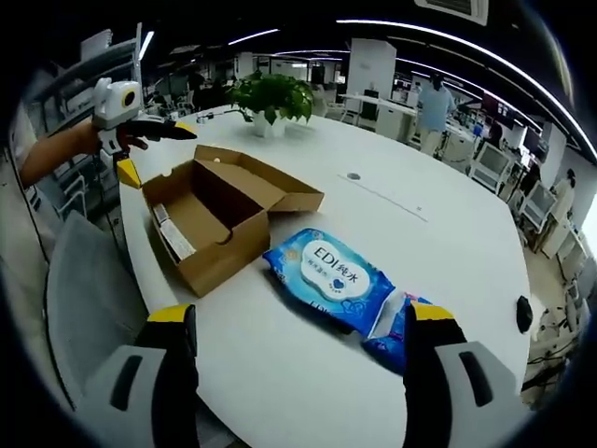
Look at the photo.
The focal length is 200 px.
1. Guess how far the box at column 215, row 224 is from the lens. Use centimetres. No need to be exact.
38 centimeters
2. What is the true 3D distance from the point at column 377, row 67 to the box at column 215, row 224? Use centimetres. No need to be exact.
590 centimeters
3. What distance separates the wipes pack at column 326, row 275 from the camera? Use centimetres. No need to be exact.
26 centimeters
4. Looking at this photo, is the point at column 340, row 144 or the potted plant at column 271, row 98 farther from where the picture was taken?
the point at column 340, row 144
